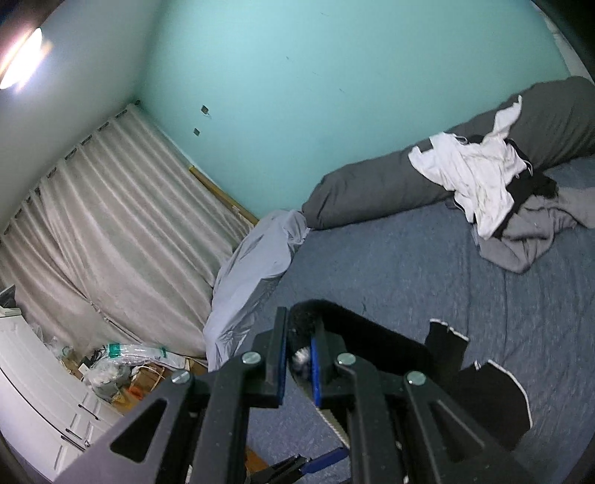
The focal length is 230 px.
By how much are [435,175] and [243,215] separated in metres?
1.73

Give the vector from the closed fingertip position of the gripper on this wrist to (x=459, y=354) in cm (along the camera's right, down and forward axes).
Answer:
(36.9, 19.1, 25.9)

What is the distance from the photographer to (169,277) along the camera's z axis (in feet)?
5.17

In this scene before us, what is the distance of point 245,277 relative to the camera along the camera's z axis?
1337 mm

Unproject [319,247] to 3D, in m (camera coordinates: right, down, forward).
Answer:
(0.120, -0.046, 1.242)

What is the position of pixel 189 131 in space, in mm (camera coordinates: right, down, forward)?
(-936, -1070, 1609)

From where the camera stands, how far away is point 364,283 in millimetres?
807

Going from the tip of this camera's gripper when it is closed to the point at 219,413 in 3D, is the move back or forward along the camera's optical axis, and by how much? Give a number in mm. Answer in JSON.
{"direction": "back", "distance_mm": 80}

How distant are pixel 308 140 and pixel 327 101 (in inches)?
11.35

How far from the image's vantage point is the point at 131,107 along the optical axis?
144.7 centimetres

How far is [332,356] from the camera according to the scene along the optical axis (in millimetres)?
80

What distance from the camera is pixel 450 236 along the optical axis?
25.13 inches

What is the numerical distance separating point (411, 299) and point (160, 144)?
2268 mm

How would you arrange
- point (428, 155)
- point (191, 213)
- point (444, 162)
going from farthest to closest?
point (191, 213) > point (428, 155) > point (444, 162)

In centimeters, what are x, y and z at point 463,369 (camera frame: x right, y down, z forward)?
(36.7, 25.2, 35.7)

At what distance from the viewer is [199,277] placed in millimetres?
1733

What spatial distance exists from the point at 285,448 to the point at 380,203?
3.298 ft

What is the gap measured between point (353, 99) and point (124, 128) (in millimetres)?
1988

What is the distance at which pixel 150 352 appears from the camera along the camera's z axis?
1.31m

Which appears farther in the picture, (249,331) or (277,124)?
(277,124)

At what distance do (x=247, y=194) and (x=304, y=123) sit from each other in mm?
906

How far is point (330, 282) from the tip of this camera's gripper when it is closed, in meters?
0.84

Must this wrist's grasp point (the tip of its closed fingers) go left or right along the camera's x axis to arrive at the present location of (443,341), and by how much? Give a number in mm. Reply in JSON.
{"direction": "right", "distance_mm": 355}

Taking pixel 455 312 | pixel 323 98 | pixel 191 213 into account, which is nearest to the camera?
pixel 455 312

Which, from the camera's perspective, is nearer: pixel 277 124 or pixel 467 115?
pixel 467 115

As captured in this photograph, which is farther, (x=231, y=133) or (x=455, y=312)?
(x=231, y=133)

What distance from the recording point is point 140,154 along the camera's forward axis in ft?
5.02
